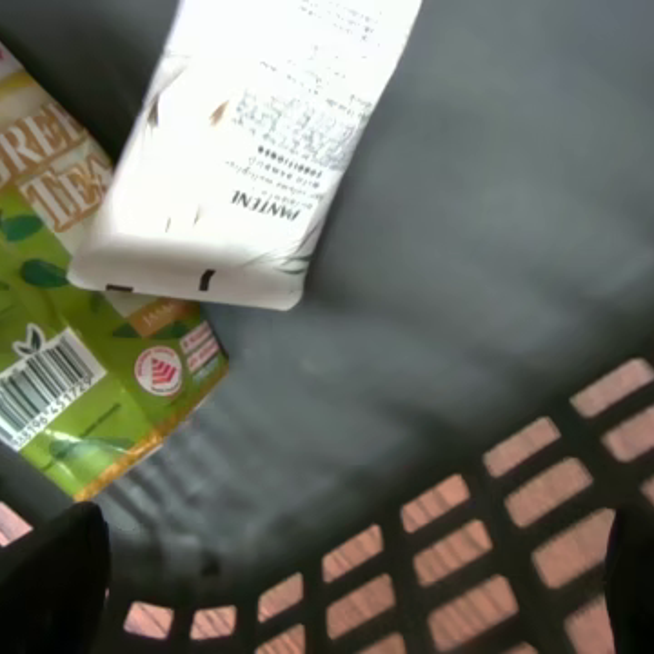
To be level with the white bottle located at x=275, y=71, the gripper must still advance 8.6 centimeters.
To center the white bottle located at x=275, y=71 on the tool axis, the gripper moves 1.7 centimeters left and 6.5 centimeters up.
